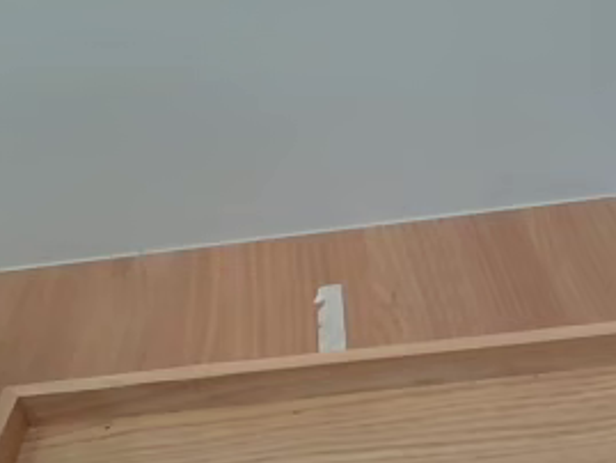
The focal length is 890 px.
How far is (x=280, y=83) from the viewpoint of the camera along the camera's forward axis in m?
0.446

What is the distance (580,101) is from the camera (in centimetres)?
45.1

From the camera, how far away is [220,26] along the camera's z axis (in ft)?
1.417

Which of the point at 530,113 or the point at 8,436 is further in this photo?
the point at 530,113

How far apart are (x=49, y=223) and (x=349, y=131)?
167 mm

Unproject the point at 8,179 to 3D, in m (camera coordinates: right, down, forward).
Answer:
(-0.154, -0.025, 0.470)

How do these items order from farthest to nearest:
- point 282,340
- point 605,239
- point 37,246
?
point 37,246 > point 605,239 > point 282,340

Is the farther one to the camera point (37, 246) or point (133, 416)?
point (37, 246)

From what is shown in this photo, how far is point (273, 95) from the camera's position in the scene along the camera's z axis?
449 millimetres

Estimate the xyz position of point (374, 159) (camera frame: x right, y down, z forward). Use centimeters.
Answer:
(3.4, -3.6, 46.6)

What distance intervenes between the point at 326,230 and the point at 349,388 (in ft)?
0.527

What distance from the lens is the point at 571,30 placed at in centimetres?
43.4

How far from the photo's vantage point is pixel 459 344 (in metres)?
0.334

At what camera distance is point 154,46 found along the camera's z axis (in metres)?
0.437

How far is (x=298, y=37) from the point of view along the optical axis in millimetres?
435

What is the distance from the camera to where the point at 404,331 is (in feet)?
1.277

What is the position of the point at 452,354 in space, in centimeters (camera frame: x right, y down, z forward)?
(5.5, 4.7, 33.2)

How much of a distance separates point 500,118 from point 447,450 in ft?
0.683

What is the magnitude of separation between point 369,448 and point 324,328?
0.098 m

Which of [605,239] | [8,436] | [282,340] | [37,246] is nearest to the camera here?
[8,436]

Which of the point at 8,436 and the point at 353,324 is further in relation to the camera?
the point at 353,324

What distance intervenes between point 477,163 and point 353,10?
10.2 centimetres

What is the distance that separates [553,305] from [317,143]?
0.147m
